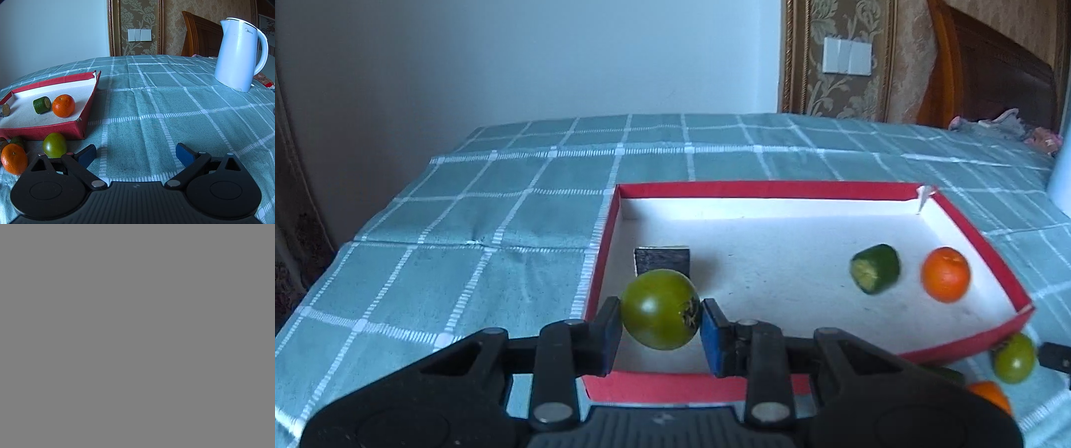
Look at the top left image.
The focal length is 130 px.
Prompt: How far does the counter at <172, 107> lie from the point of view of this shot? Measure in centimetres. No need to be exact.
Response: Roughly 24 centimetres from the viewpoint.

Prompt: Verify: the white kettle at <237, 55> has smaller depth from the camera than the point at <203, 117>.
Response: no

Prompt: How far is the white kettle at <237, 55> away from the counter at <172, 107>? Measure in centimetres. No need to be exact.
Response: Looks like 29 centimetres.

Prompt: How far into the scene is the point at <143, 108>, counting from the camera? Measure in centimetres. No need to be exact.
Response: I'd say 23 centimetres.

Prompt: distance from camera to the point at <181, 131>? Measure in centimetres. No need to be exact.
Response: 18 centimetres or so.

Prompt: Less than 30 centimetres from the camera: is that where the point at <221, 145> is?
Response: yes

